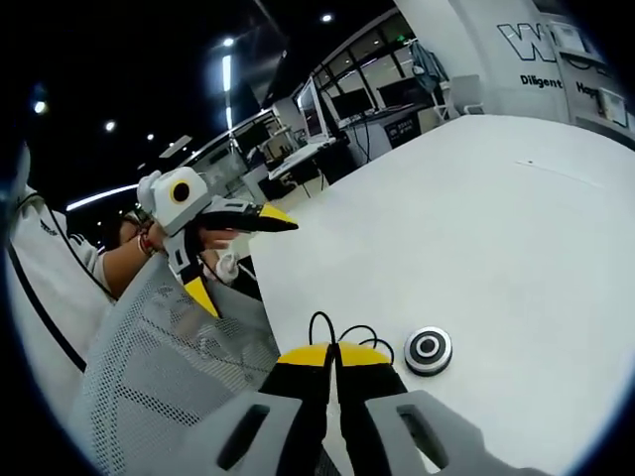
Work out how far the broad white table near column 475, row 219 is from the camera's viewpoint. Answer in centimetres. Answer in a sentence. It's about 24.9 centimeters away.
How far into the scene is the round metal wheel near column 430, row 350, counting from the camera, in centimetres? Tell me briefly. 14.2 centimeters, roughly.
What's the camera's distance to the spot at pixel column 336, row 347, in centimetres? Tell me briefly. 9.9 centimeters, roughly.
Need depth of the spot at pixel column 399, row 307 from the camera. Answer in centimetres. Answer in a sentence. Its depth is about 21.1 centimeters.
How much farther away does the spot at pixel column 300, row 247 sit than the spot at pixel column 440, row 399, in centimetres? Tell me briefly. Close to 29.5 centimeters.
distance camera the spot at pixel column 225, row 97
Answer in centimetres. Tell me briefly. Approximately 315.6 centimeters.
Depth to the spot at pixel column 250, row 184, please. Answer in centimetres. Tell me briefly. About 368.5 centimeters from the camera.
